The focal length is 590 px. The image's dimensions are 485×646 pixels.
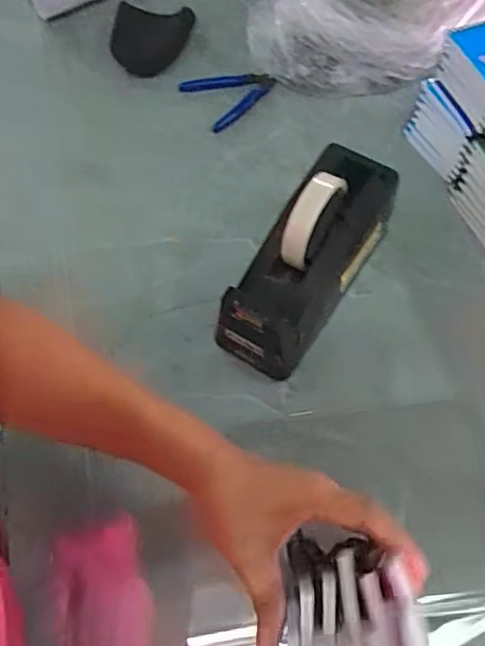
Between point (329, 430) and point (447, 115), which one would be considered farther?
point (447, 115)

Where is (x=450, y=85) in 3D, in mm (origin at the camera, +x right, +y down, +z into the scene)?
(210, -241, 553)

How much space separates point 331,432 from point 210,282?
0.19 metres

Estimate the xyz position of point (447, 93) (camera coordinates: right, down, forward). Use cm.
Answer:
(21.3, -23.9, 56.9)

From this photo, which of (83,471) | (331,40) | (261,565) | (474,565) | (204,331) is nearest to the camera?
(261,565)

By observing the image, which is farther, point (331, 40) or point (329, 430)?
point (331, 40)

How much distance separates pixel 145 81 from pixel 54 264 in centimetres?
27.9

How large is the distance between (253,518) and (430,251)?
1.122 feet

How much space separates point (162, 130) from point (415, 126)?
0.29 m

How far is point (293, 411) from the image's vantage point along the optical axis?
52.3cm

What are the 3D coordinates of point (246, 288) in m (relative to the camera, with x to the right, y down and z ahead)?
(0.005, -0.031, 0.495)

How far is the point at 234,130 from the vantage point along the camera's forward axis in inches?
26.73

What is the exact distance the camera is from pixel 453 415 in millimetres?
507

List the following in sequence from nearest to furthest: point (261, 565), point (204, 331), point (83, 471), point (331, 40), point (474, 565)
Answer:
point (261, 565)
point (474, 565)
point (83, 471)
point (204, 331)
point (331, 40)

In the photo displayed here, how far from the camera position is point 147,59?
744 mm

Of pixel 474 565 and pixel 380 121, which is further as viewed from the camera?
pixel 380 121

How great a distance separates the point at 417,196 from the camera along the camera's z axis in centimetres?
60.5

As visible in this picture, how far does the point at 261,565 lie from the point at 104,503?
0.646ft

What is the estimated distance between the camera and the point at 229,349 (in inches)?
21.57

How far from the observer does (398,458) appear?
49.8 centimetres

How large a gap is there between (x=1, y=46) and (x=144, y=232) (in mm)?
395

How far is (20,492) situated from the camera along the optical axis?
504mm

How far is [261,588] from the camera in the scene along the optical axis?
13.90 inches
